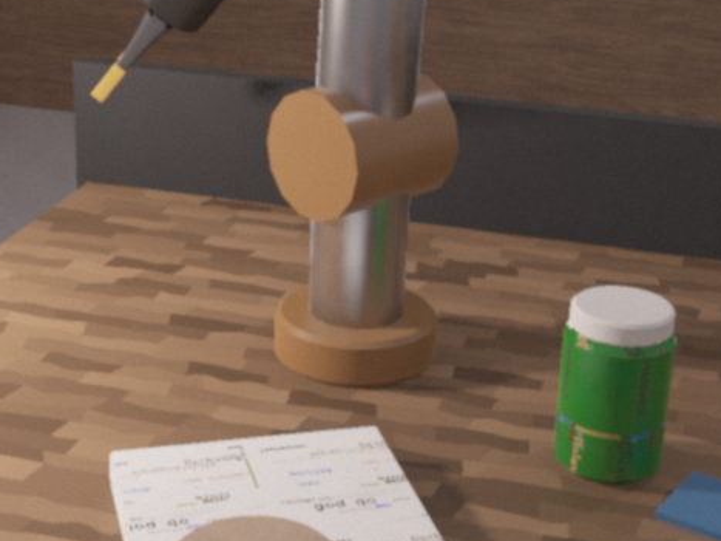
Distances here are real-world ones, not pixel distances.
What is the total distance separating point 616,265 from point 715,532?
432 mm

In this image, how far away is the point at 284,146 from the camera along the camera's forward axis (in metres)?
1.02

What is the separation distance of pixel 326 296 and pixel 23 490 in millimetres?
260

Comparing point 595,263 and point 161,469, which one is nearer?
point 161,469

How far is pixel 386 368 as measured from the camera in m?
1.04

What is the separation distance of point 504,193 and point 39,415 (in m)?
0.51

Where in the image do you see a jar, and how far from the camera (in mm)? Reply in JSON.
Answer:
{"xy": [615, 385], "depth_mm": 898}

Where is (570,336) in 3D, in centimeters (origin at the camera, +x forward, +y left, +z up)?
(91.4, -12.9, -4.0)

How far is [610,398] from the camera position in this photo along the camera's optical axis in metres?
0.90

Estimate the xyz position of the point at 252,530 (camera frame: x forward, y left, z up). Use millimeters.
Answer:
(620, 45, -108)

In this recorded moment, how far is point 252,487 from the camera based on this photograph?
2.849 ft

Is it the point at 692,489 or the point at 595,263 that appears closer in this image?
the point at 692,489

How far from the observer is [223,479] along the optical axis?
87.5cm

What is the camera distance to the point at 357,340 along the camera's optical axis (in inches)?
40.58

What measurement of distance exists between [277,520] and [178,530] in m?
0.21

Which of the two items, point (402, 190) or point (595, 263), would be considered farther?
point (595, 263)

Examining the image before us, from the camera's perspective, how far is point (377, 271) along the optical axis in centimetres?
103.5

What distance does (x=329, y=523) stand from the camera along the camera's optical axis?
2.742ft
